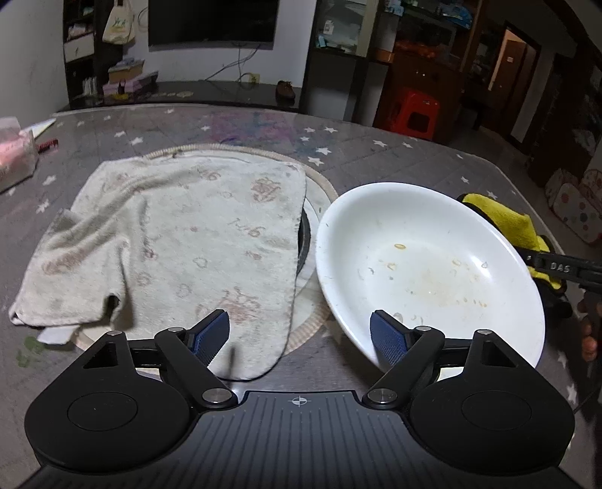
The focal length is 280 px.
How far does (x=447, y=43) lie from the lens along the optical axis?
1709mm

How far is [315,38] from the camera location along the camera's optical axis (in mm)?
1397

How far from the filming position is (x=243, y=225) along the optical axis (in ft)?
0.87

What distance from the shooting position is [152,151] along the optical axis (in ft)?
1.13

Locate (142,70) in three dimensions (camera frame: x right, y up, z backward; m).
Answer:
(-1.299, 1.460, -1.720)

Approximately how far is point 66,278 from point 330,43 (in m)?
1.88

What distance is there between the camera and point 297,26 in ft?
5.23

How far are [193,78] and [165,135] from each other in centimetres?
202.2

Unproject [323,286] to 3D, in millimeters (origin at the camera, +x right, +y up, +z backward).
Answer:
(15, -24, -174)

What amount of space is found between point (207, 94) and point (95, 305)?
188.0cm

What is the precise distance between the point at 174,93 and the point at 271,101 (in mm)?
702

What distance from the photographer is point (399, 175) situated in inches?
15.10

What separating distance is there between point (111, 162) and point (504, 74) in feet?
16.68

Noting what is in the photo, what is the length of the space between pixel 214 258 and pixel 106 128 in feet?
1.31

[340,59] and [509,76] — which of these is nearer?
[340,59]

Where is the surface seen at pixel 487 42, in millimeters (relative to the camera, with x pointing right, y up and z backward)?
(2817, 3082, -2640)

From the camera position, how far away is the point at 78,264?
0.20m

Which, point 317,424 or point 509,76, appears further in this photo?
point 509,76

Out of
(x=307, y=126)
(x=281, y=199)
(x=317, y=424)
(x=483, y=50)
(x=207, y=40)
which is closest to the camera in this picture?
(x=317, y=424)

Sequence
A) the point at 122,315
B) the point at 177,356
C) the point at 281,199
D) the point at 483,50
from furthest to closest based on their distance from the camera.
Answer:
1. the point at 483,50
2. the point at 281,199
3. the point at 122,315
4. the point at 177,356

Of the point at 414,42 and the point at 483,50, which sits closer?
the point at 414,42

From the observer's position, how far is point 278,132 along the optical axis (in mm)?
423

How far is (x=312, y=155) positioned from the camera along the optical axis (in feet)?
1.25
